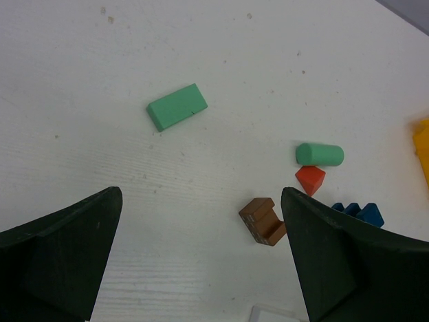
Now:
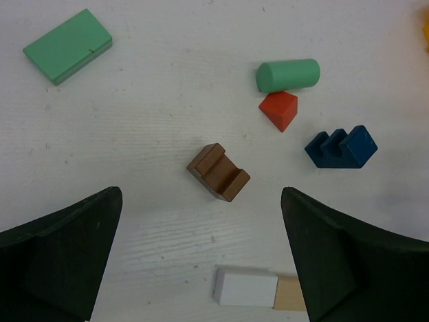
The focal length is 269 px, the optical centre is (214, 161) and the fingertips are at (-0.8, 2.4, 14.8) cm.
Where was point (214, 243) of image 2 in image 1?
[250, 281]
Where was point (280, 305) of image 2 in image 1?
out of view
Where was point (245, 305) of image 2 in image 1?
out of view
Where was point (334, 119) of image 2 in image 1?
[347, 194]
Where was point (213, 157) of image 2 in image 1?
[265, 208]
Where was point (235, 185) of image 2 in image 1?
[278, 234]
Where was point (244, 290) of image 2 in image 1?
out of view
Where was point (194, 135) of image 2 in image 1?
[247, 188]
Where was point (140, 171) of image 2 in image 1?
[205, 209]
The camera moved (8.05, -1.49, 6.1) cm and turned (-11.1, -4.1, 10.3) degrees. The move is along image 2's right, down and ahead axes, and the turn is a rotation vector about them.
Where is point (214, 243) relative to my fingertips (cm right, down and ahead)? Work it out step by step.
Same point in image 1: (250, 281)
Lens distortion: small
Corrected for the turn = (250, 281) rotated by (11.1, 4.1, -10.3) degrees = (282, 215)
Parallax in x = 282 - 214 = 68 px
Pixels from centre = 282 - 214 = 68 px
Depth = (focal length · move right - pixels from centre · move ahead) / parallax = (269 · 8.05 - 68 · 6.1) / 68 = (2165.45 - 414.8) / 68 = 1750.65 / 68 = 25.7 cm
Right of the camera = (x - centre x) · depth / focal length = (214 - 214) · 25.7 / 269 = 0.0 cm
Down from the camera = (y - centre y) · depth / focal length = (243 - 161) · 25.7 / 269 = 7.8 cm
Offset = (right, down, depth) - fingertips = (0.0, 7.8, 25.7) - (-0.8, 2.4, 14.8) = (0.8, 5.4, 10.9) cm
Between the fingers? no
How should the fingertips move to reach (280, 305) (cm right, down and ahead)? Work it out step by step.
Same point in image 1: out of view, so can't triangulate
Estimated depth ≈ 27.3 cm
Right of the camera ≈ 6.9 cm
Down from the camera ≈ 14.8 cm
Offset = (right, down, depth) - fingertips = (6.9, 14.8, 27.3) - (-0.8, 2.4, 14.8) = (7.7, 12.4, 12.5) cm
Between the fingers? no
